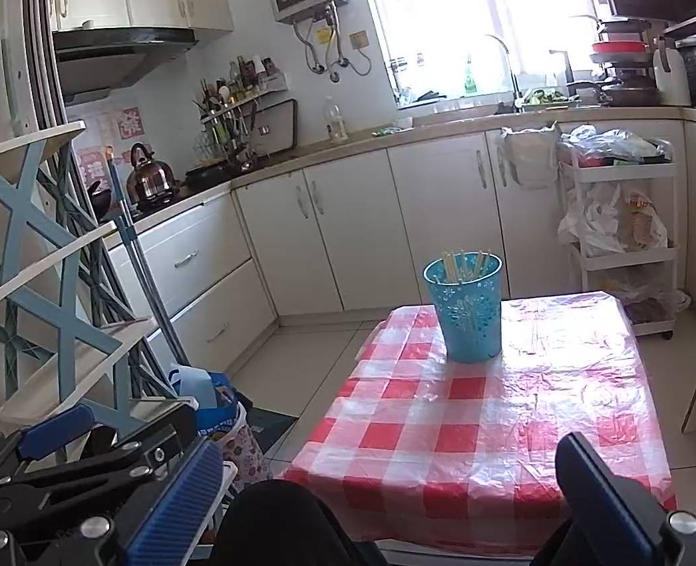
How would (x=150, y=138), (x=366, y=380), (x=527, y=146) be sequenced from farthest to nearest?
(x=150, y=138)
(x=527, y=146)
(x=366, y=380)

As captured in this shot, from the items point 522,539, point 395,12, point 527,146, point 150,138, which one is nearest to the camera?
point 522,539

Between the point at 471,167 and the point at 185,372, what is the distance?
1.154 metres

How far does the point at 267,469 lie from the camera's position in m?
1.090

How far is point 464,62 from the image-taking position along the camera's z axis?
68.32 inches

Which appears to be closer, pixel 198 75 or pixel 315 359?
pixel 315 359

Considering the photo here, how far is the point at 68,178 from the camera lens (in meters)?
0.546

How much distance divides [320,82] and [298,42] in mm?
263

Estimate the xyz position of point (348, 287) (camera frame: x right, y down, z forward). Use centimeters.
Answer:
(0.4, 1.9, 182.0)

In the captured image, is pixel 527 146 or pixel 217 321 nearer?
pixel 527 146

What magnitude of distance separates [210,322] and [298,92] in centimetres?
128.3

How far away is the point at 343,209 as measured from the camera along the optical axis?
1.664 m

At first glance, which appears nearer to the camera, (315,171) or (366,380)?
(366,380)

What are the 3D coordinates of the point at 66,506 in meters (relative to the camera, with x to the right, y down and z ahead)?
(-0.096, 0.069, 0.096)

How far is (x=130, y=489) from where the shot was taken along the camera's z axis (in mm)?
113

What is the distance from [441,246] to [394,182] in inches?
12.15

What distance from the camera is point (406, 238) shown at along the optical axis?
1.619 m

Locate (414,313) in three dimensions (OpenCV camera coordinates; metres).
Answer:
(0.146, 0.066, 0.894)

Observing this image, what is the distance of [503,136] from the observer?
3.944 ft

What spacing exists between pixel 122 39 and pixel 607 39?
1.990 meters

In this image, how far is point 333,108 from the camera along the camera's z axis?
1952 mm

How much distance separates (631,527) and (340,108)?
7.086 ft

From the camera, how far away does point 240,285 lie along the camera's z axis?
5.989ft
